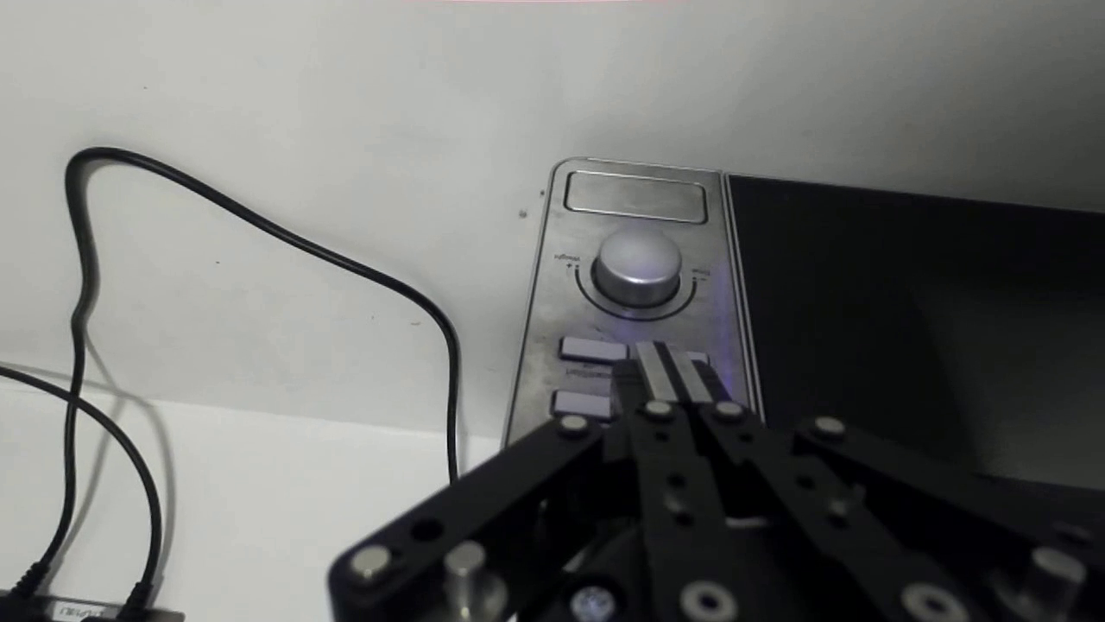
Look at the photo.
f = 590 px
Query: Tell me how wide the round knob at (639, 262) is.
Result: 3 cm
Query: Length of the straight line joining the button at (589, 351) and the round knob at (639, 262)?
Result: 4 cm
